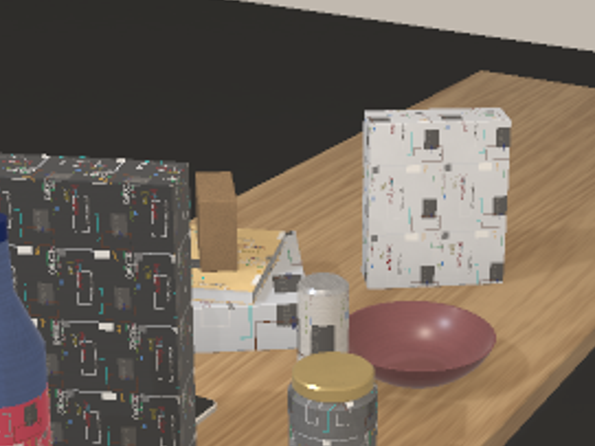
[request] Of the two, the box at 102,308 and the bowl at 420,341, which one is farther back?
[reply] the bowl
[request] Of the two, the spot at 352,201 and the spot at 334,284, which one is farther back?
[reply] the spot at 352,201
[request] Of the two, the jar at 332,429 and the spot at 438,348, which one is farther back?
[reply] the spot at 438,348
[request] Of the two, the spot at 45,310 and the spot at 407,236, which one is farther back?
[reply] the spot at 407,236
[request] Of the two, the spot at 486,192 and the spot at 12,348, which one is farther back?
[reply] the spot at 486,192
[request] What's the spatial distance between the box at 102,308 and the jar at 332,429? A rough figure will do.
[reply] 0.2 metres
